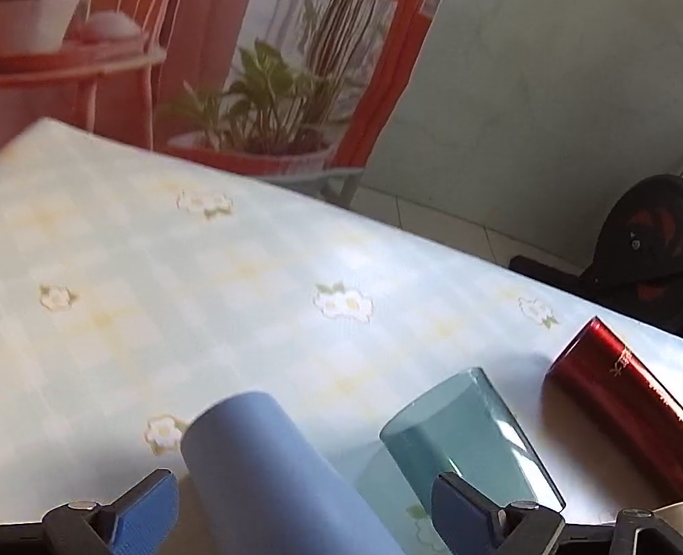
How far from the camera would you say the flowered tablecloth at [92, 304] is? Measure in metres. 0.280m
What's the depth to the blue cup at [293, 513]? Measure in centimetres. 17.2cm
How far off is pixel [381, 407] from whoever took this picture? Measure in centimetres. 30.3cm
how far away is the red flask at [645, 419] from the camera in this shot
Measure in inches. 12.9in
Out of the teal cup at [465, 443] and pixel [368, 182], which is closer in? the teal cup at [465, 443]
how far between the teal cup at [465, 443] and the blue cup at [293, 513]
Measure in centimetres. 10.1cm
